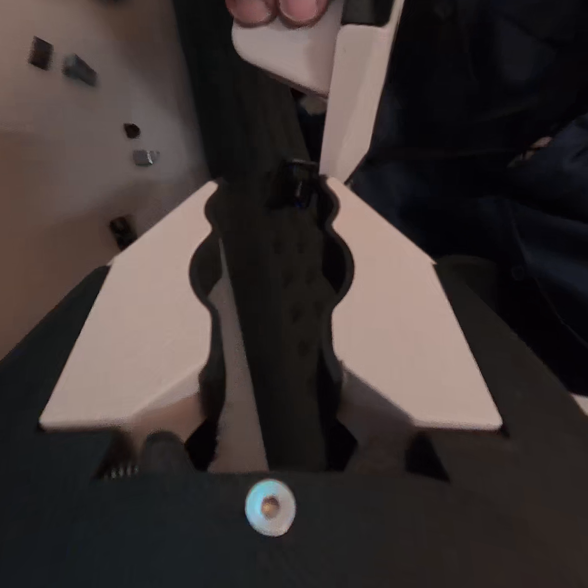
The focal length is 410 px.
Input: closest to cam between point (401,418) and point (437,221)?
Output: point (401,418)
Input: From this vantage point, how far off is point (114,6), in cm?
Output: 22.7
Input: Estimate depth: point (104,159). I need it in cm.
Output: 20.4
Input: Which is nearer to the camera, would you say: point (25,374) or point (217,158)?
Output: point (25,374)
Input: Judge whether point (48,373) lies more than 13 cm away from the camera. Return a boolean.
Output: false
Input: What's the 3D distance point (437,221) to point (48,373), in cm?
Output: 34.3
Input: how far is it point (25,374) to point (401,418)
I need it in cm.
Output: 6.2
